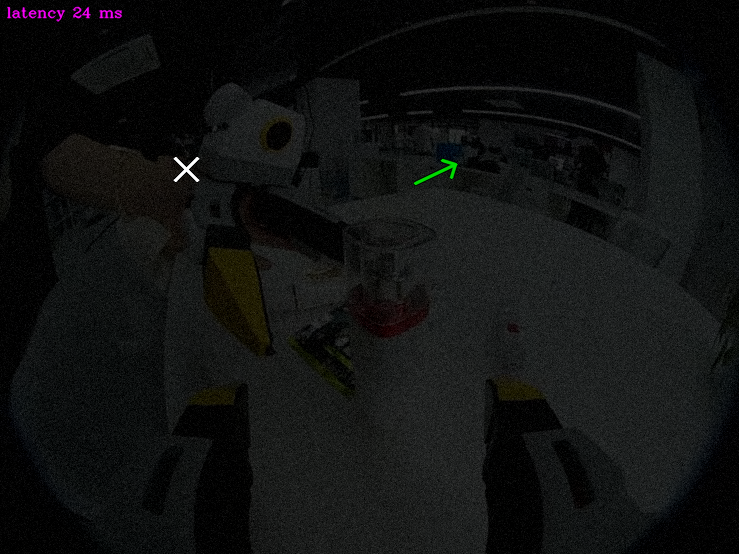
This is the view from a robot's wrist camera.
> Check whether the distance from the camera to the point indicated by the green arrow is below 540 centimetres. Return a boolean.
True
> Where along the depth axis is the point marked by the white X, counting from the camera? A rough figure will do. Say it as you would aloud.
Fourteen centimetres
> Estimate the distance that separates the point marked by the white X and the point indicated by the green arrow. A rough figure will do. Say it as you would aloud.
Two hundred eighty-five centimetres
